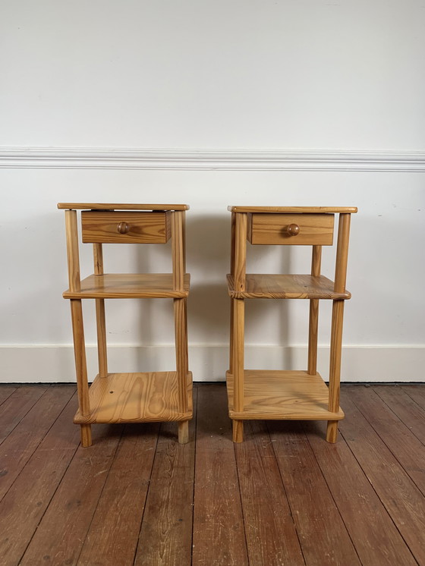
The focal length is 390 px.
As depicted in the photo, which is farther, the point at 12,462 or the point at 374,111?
the point at 374,111

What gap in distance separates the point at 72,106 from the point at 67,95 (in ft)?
0.15

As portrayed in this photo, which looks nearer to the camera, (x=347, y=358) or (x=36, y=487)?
(x=36, y=487)

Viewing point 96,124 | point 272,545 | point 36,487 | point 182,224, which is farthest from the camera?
point 96,124

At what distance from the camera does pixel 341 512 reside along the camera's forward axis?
3.45 ft

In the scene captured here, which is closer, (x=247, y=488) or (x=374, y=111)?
(x=247, y=488)

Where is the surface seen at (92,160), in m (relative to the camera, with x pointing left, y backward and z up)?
(0.51, -1.66, 0.52)

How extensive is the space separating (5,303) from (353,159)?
1.67 metres

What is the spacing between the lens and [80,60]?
1603 mm

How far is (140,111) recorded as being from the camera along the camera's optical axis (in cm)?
164

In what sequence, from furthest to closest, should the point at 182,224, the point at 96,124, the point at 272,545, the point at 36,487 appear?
the point at 96,124 → the point at 182,224 → the point at 36,487 → the point at 272,545

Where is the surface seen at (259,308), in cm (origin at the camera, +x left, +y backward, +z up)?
(-22, -179, -12)

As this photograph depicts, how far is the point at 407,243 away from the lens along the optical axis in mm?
1759

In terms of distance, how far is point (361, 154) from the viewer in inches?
65.4

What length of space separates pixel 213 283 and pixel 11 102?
3.75ft

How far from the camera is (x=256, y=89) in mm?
1635

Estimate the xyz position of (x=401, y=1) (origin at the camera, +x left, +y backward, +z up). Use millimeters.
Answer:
(-777, -1595, 1153)

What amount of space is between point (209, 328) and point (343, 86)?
3.92 feet

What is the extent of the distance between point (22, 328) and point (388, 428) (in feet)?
5.26

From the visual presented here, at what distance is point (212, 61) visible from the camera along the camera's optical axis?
1614mm

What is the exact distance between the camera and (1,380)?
1799 millimetres

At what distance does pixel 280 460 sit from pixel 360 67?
1.58 metres

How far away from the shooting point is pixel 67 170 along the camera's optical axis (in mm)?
1670
